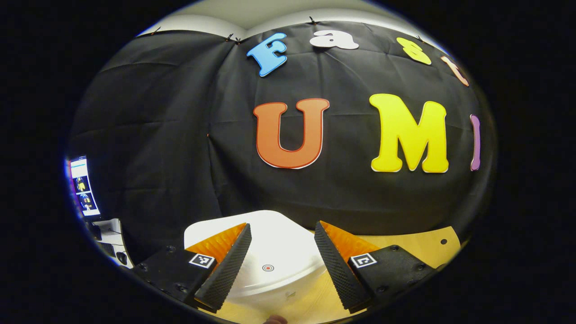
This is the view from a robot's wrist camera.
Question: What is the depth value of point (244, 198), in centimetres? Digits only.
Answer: 62.2

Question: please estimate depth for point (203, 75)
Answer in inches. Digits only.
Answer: 23.3

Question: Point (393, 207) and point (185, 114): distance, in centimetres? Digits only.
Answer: 101.4

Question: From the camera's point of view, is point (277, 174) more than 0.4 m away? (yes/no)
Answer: Yes.

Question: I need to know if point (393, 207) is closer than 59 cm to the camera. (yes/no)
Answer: Yes.

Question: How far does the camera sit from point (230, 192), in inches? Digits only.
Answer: 25.7

